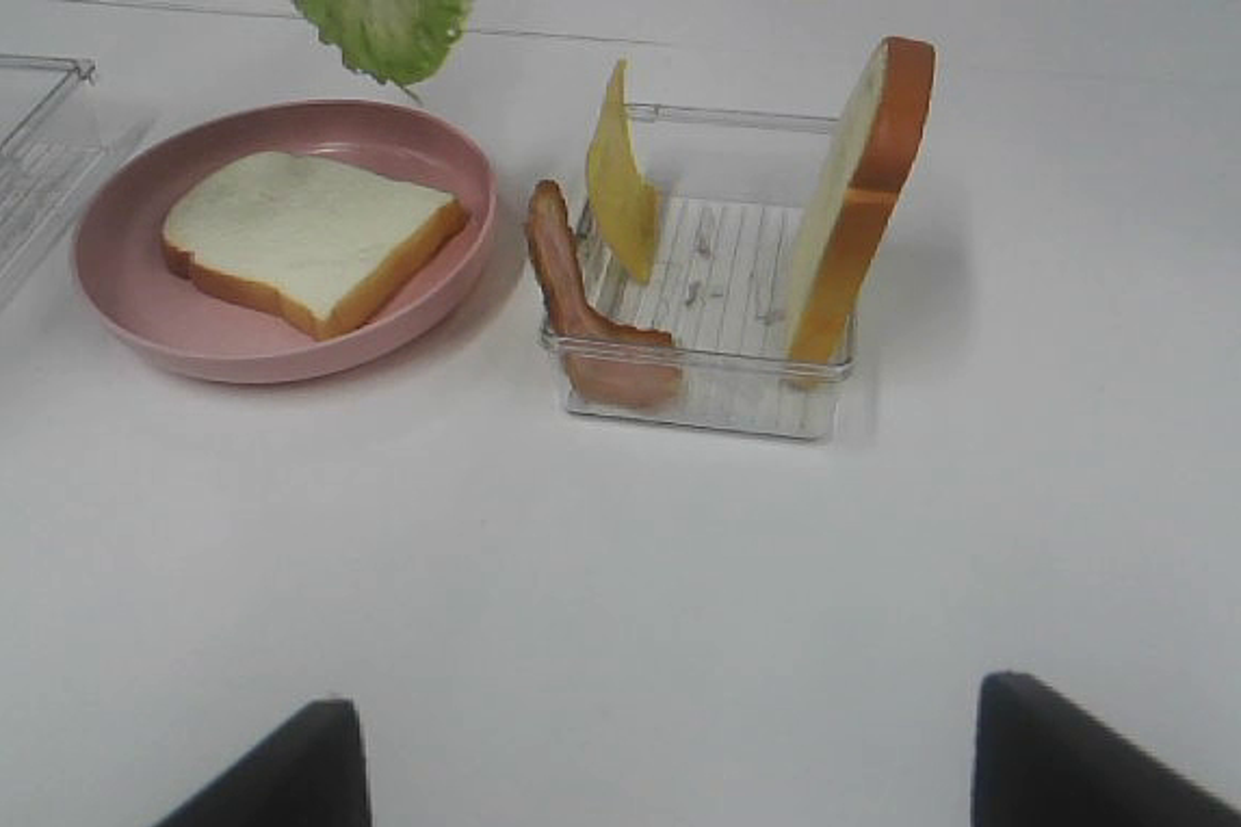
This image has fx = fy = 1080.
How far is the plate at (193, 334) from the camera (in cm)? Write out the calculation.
Real size: about 19.8 cm
Opposite edges: (75, 278), (494, 208)
Size in the image = sqrt((494 - 75)^2 + (278 - 208)^2) = 425 px
Depth = focal length * real size / size in the image = 1080 * 19.8 / 425 = 50.3 cm
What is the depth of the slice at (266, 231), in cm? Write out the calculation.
Real size: about 13.1 cm
Opposite edges: (173, 205), (413, 274)
Size in the image = sqrt((413 - 173)^2 + (274 - 205)^2) = 250 px
Depth = focal length * real size / size in the image = 1080 * 13.1 / 250 = 56.6 cm
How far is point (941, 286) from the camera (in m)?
0.544
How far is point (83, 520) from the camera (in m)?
0.453
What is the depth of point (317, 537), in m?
0.446
